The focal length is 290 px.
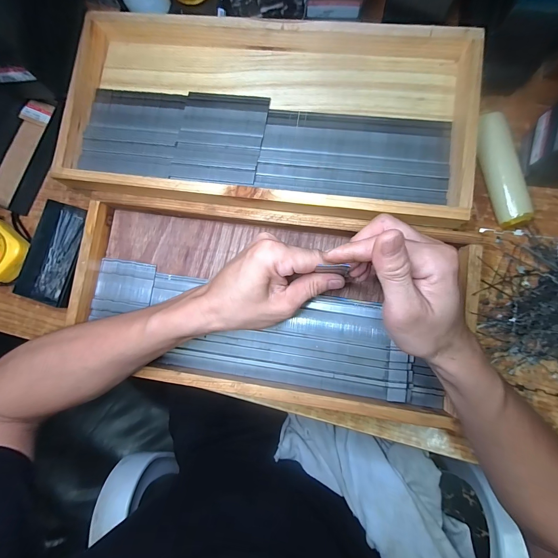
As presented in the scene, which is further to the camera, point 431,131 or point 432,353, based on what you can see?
point 431,131

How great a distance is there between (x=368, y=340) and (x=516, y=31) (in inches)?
15.83

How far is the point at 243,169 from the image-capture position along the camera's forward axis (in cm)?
32.3

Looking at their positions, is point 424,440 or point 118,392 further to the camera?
point 118,392

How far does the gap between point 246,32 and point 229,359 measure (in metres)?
0.364

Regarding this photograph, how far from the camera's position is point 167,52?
0.348 meters

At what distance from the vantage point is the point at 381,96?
31.8 cm

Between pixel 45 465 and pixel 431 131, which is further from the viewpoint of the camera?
pixel 45 465

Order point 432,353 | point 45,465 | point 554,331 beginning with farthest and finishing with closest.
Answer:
point 45,465 > point 554,331 > point 432,353

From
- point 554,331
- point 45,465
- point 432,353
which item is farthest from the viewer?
point 45,465

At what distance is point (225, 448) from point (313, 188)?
17.34 inches

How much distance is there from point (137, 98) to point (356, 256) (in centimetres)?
31.9

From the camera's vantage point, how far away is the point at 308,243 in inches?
13.49

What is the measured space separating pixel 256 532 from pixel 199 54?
21.26 inches

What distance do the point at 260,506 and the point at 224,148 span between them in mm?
424

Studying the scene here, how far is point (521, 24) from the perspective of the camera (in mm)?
341

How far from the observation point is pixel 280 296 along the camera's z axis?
26.0 centimetres

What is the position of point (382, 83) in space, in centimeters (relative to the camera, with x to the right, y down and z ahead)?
(11.2, -21.1, 31.9)

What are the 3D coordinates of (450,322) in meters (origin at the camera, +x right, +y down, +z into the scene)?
(0.121, 0.031, 0.208)

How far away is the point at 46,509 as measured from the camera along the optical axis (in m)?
0.631

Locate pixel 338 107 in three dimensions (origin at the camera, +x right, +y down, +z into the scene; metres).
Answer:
(0.065, -0.188, 0.322)

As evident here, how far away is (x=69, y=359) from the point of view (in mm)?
265

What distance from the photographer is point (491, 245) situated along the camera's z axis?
0.329 m
